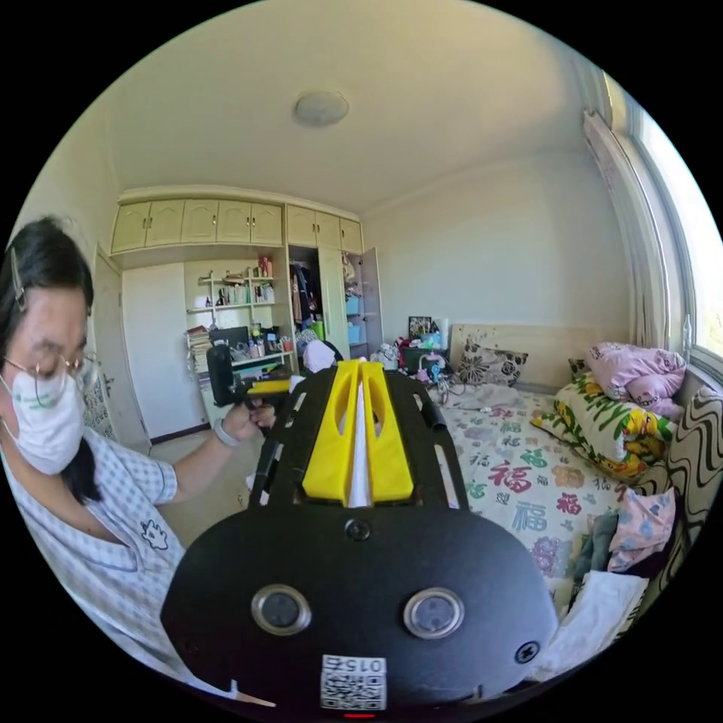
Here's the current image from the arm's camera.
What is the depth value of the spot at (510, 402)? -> Close to 140 cm.
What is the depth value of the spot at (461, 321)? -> Close to 212 cm.
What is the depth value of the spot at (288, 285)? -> Close to 233 cm.
